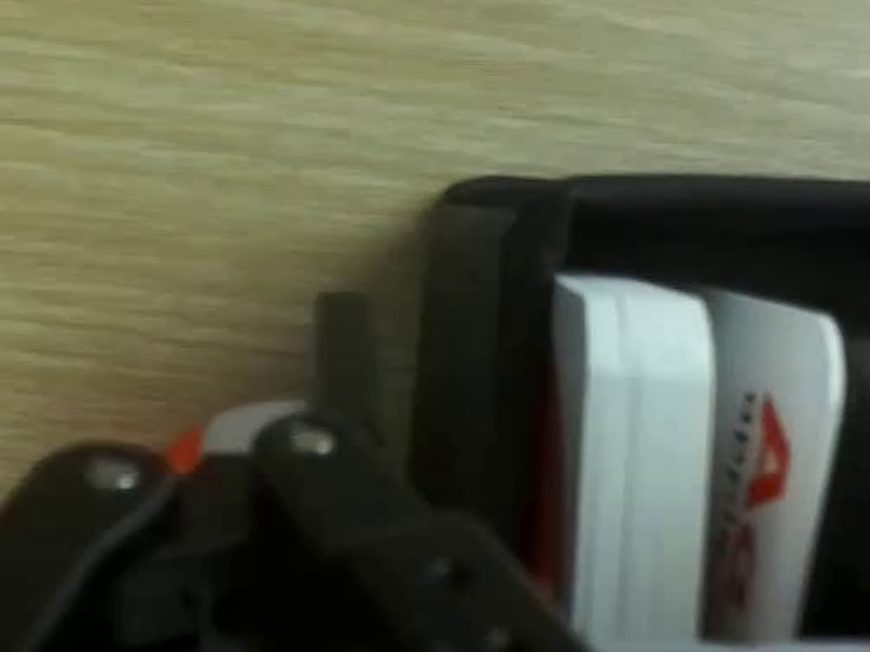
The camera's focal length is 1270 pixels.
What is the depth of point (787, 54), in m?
0.233
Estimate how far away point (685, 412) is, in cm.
15.5
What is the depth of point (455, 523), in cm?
10.3
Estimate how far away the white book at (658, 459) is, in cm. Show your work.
Actual size ≈ 1.8 cm
Edges: (561, 459), (711, 459)
Size in the image = 711 − 561 = 150 px
Distance = focal length × actual size ÷ size in the image = 1270 × 1.8 ÷ 150 = 15.2 cm
